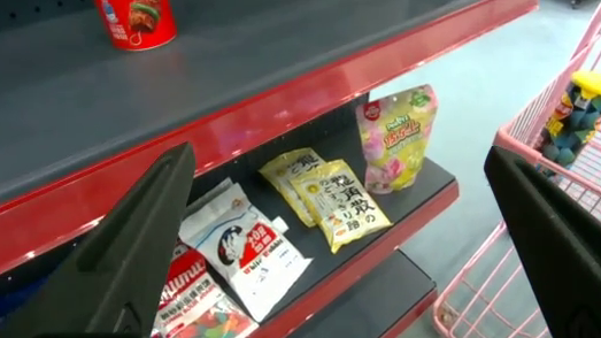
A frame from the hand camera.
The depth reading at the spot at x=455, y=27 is 43.0 cm.
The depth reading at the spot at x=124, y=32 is 38.1 cm.
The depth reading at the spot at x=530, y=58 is 231.0 cm.
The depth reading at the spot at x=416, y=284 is 102.7 cm.
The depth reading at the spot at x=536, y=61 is 228.2 cm.
